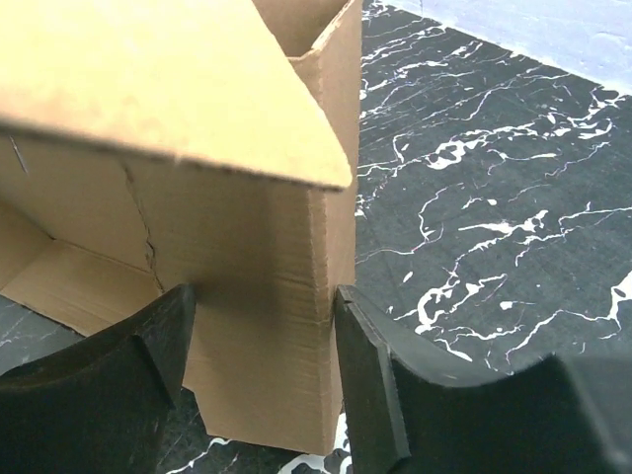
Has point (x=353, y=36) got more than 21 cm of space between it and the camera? No
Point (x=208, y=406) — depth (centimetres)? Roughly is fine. About 18 cm
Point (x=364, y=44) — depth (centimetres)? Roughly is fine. About 52 cm
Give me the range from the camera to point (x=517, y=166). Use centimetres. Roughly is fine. About 35 cm
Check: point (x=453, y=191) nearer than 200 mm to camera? No
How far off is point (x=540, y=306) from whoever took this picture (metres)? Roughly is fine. About 0.26 m
